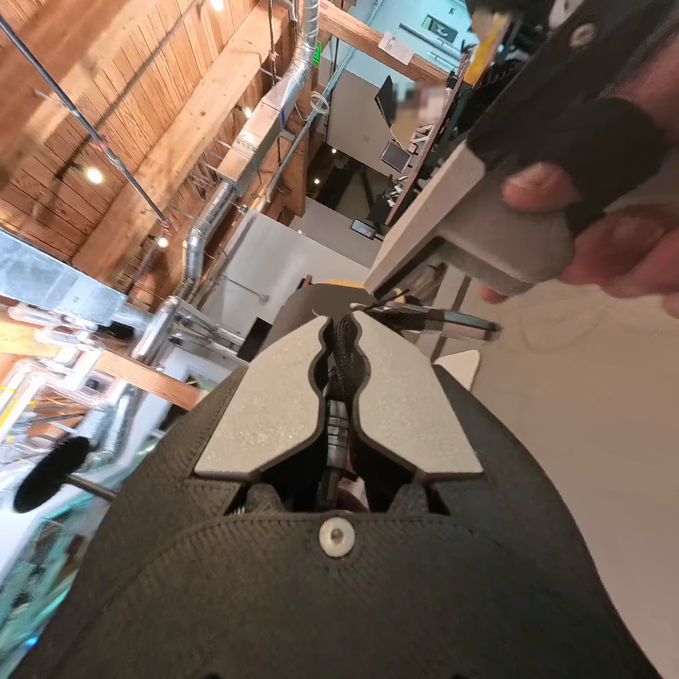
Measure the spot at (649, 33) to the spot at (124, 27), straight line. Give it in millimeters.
3199 millimeters

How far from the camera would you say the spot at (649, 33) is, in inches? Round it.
3 inches

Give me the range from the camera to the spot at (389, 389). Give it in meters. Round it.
0.08 meters

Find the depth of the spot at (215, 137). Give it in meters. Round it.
3.84 meters

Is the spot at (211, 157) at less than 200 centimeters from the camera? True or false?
False

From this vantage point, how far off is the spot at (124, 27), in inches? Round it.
77 inches

